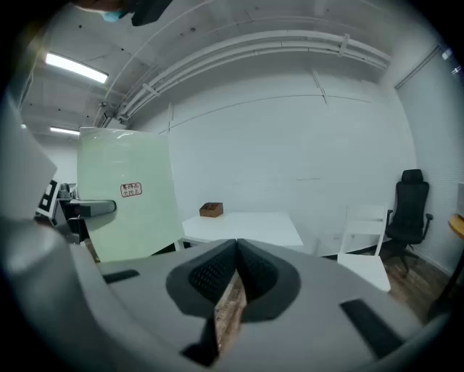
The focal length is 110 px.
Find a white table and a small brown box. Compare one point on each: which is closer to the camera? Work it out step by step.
White table: at (243, 227), depth ≈ 74.4 cm
Small brown box: at (211, 210), depth ≈ 107.3 cm
Compare the depths: 74.4 < 107.3
Closer: white table
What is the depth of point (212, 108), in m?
1.434
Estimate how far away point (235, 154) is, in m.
1.347
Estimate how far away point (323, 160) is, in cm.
101.5
